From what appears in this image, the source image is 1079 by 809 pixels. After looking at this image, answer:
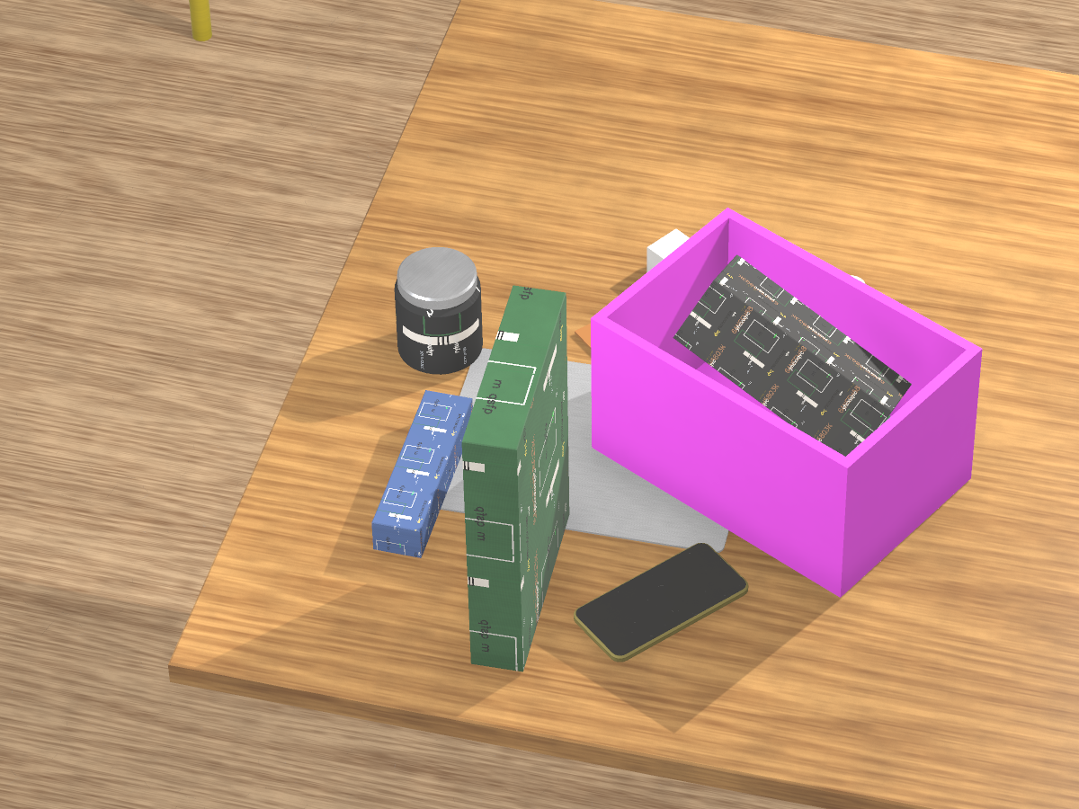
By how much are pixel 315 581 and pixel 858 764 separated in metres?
0.539

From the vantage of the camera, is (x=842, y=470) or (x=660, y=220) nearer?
(x=842, y=470)

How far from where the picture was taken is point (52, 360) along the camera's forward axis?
203.10 inches

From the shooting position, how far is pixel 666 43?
13.884 ft

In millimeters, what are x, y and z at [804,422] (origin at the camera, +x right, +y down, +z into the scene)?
(244, 16, 3669)

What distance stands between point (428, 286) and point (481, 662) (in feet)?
1.344

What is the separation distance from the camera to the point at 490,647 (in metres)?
3.587

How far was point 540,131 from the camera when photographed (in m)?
4.134

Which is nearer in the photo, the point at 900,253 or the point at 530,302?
the point at 530,302

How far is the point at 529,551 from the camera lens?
3.539 m

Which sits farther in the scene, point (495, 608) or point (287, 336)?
point (287, 336)

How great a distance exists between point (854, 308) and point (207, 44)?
81.60 inches

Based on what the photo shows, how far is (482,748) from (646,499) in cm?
99.4

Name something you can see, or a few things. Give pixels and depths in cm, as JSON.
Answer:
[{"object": "phone", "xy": [660, 602], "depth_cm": 364.9}]

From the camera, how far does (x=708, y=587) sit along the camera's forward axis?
3.661 metres

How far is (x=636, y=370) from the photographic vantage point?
368.1cm

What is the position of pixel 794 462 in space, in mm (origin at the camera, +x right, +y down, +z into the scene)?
(229, 52, 3591)

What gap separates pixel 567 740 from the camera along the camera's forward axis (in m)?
3.548
